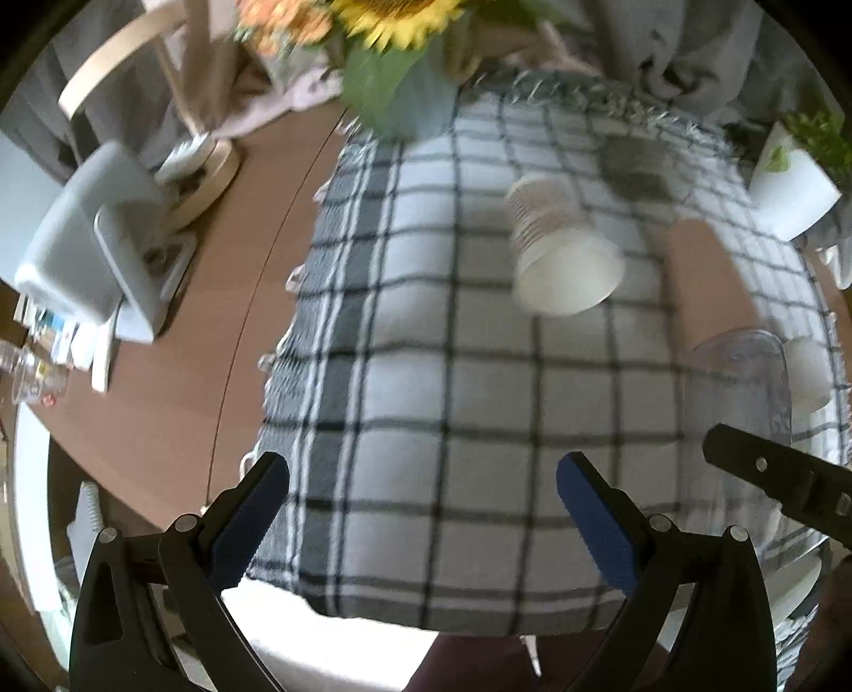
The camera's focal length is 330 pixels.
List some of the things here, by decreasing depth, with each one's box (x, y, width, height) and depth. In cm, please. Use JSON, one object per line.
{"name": "glass vase", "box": [373, 34, 86, 107], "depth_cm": 26.3}
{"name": "checkered tablecloth", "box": [248, 89, 601, 546], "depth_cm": 20.9}
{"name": "white paper cup", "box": [514, 228, 111, 88], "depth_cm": 18.3}

